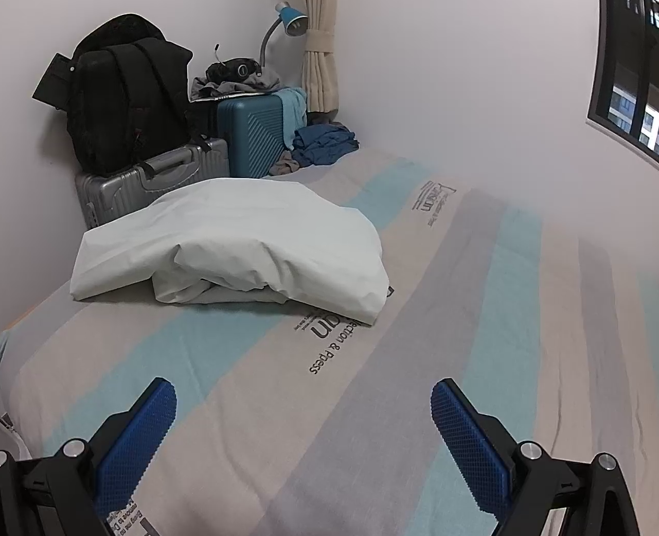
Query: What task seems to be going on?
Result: The gripper seems to be about to handle or straighten the bedding, though it isn't holding anything yet.
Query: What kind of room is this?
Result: It looks like a bedroom with plain white walls.
Query: Compute the norm of the vector from the teal suitcase @ (252, 132) to the point at (322, 169). (Unit: cm)
Result: 26.9 centimetres
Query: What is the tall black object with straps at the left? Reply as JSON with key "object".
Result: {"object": "backpack"}
